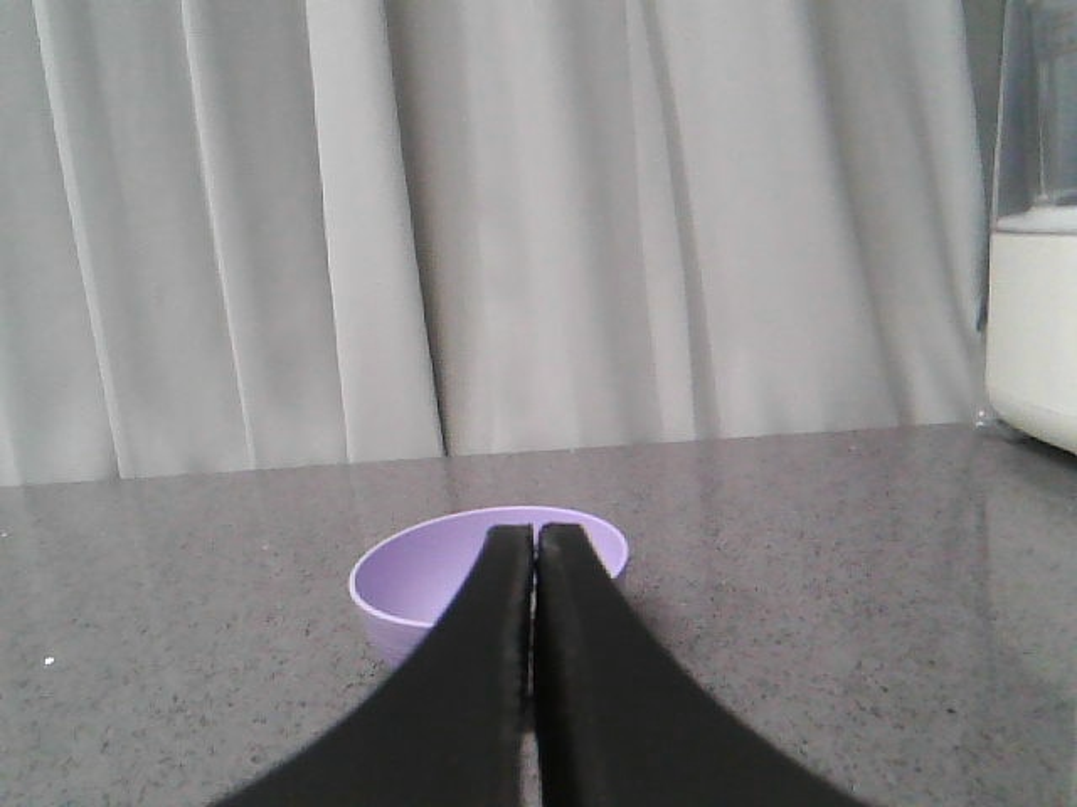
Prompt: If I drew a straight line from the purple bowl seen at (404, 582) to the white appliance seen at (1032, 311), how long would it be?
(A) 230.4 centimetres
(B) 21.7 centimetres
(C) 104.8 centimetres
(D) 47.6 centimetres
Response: (D) 47.6 centimetres

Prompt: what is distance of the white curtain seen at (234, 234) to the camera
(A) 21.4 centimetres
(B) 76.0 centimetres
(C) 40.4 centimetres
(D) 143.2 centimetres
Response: (B) 76.0 centimetres

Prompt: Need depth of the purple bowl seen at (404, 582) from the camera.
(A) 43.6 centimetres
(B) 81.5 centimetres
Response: (A) 43.6 centimetres

